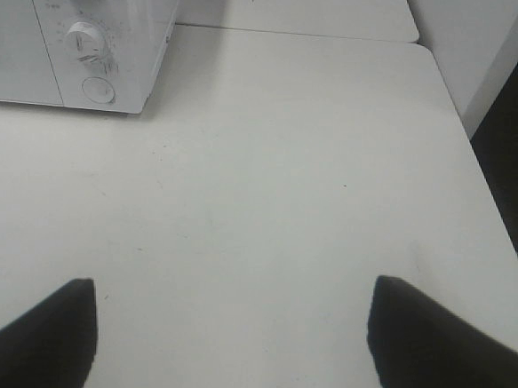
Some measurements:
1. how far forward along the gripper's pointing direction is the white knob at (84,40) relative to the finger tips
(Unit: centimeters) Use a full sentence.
The along-axis distance from the fingertips to the white knob at (84,40) works out to 36.5 cm.
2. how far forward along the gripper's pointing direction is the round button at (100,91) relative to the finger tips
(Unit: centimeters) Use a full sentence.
The along-axis distance from the fingertips to the round button at (100,91) works out to 41.4 cm.
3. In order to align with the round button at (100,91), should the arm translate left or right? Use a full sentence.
To reach the round button at (100,91), the hand has to go left.
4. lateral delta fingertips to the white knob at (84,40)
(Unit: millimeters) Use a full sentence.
The lateral move that lines the hand up with the white knob at (84,40) is 138 mm to the left.
